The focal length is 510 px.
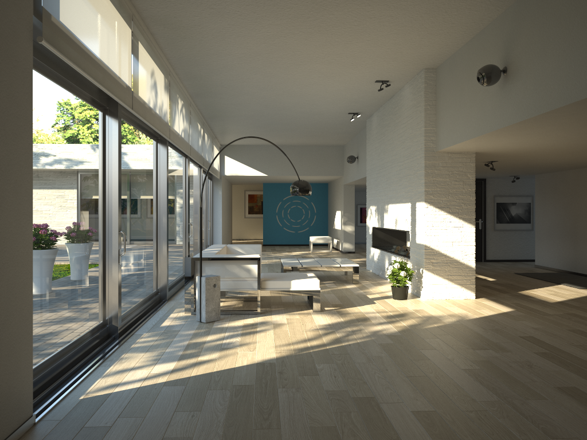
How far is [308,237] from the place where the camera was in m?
17.8

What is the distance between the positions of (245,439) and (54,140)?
7.89ft

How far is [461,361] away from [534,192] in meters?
9.30

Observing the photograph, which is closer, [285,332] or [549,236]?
[285,332]

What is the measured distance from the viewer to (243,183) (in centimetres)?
1806

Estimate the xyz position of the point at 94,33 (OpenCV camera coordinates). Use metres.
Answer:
(-1.43, -1.30, 3.66)

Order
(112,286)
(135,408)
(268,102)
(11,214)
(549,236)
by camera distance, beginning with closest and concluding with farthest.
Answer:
(11,214), (135,408), (112,286), (268,102), (549,236)

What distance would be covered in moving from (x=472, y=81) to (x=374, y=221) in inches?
174

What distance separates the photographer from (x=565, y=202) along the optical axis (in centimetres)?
967

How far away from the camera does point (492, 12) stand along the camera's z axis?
15.8ft

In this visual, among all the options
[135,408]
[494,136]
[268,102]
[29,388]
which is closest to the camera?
[29,388]

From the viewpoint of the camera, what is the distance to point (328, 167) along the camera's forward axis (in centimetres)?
1438

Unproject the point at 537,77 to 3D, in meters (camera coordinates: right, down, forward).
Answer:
(2.03, -1.13, 4.21)

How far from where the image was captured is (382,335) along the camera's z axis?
186 inches

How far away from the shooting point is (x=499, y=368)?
147 inches

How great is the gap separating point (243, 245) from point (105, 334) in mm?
3402

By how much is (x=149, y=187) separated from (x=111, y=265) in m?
1.67

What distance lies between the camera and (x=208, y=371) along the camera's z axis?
366cm

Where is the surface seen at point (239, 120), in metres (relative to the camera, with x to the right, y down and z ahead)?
(-1.10, -1.91, 10.46)

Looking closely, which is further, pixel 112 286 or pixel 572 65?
pixel 112 286

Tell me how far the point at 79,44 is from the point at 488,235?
10529mm

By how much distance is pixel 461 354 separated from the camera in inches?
162

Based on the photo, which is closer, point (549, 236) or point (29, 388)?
point (29, 388)
